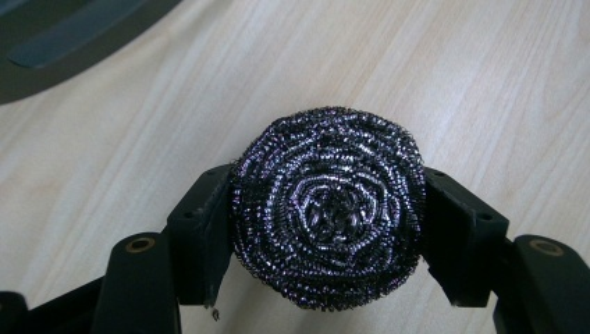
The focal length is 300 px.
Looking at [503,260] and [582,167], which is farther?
[582,167]

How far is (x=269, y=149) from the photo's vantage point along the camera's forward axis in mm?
84

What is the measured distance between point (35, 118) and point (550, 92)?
0.758 feet

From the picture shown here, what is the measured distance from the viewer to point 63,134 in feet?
0.419

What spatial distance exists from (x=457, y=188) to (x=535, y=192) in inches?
3.12

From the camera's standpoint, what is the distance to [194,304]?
7.0 cm

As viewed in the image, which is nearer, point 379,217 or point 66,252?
point 379,217

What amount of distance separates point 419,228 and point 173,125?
105 mm

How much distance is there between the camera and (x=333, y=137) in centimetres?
8.2

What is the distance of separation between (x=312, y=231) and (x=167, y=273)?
38 millimetres

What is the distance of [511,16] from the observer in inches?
5.67

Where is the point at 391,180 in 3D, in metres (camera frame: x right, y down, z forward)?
(0.026, 0.004, 0.082)

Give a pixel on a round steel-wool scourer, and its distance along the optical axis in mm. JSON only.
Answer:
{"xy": [330, 208], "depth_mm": 81}

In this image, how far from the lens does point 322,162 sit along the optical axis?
82 mm

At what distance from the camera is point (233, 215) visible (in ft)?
0.284

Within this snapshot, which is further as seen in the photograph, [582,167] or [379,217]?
[582,167]

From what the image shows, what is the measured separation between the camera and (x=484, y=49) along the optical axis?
14.2cm

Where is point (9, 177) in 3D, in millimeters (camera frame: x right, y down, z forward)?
(-119, 4, 125)
